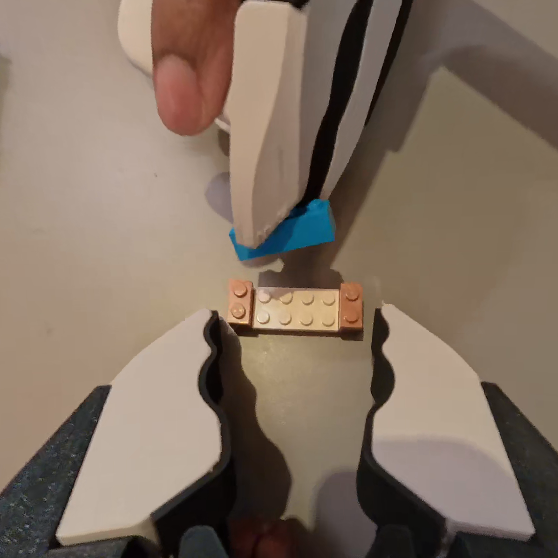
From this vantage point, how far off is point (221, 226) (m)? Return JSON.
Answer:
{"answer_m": 0.162}
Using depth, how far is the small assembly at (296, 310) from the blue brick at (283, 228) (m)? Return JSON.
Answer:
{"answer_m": 0.034}
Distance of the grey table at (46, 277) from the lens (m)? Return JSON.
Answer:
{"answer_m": 0.158}
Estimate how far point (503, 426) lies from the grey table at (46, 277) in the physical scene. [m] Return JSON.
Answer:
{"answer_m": 0.167}
